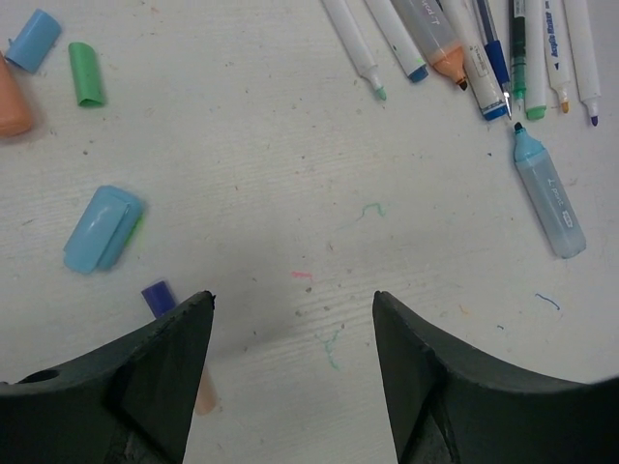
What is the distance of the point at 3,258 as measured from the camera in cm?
18.8

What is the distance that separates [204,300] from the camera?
0.448 ft

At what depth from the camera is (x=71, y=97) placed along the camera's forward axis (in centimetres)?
19.7

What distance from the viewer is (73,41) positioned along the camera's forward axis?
7.82 inches

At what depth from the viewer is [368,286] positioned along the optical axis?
0.778 ft

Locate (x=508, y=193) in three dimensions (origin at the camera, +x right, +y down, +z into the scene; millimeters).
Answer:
(136, -29, 265)

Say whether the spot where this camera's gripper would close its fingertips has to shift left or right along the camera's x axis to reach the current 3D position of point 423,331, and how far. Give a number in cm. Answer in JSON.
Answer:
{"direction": "right", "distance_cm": 3.7}

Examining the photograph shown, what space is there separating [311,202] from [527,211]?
159 mm

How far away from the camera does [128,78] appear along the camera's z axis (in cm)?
20.5

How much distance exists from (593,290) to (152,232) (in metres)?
0.31

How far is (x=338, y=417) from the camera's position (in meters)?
0.23

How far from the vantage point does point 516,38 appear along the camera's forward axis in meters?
0.26

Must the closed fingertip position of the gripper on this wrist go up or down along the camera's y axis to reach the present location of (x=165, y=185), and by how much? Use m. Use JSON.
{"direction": "up", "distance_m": 0.052}

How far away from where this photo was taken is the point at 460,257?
254 millimetres

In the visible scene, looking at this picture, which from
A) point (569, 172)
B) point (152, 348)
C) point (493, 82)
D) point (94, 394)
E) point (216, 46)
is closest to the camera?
point (94, 394)

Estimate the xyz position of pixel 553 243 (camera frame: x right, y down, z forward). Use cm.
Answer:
(17.1, 0.6, 26.8)

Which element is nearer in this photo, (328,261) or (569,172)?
(328,261)

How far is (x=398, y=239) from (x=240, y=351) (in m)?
0.12

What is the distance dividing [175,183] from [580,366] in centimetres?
31.2

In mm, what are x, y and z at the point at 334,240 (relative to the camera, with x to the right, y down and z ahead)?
(11, 3, 232)

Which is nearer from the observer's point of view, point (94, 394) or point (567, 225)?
point (94, 394)

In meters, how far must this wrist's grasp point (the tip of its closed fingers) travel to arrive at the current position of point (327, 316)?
0.09

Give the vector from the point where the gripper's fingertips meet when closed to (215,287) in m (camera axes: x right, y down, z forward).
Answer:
(-0.049, 0.005, 0.066)

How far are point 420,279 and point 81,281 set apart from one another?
0.20 metres

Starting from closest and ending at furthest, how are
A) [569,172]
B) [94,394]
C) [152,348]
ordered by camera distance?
1. [94,394]
2. [152,348]
3. [569,172]

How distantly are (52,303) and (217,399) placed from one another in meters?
0.10

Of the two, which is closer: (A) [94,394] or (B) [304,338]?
(A) [94,394]
